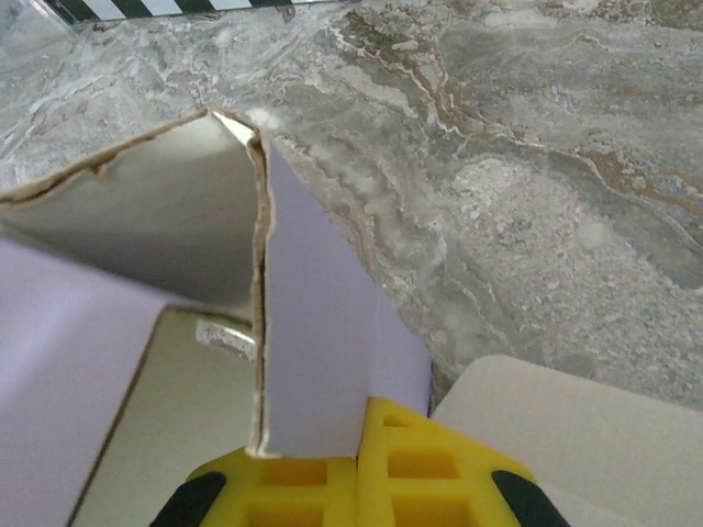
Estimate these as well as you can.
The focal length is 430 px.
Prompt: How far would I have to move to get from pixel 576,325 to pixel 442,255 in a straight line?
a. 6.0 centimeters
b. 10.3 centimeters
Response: a. 6.0 centimeters

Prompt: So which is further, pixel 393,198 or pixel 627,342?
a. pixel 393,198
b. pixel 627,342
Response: a. pixel 393,198

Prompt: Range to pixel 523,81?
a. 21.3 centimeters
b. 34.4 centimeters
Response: a. 21.3 centimeters

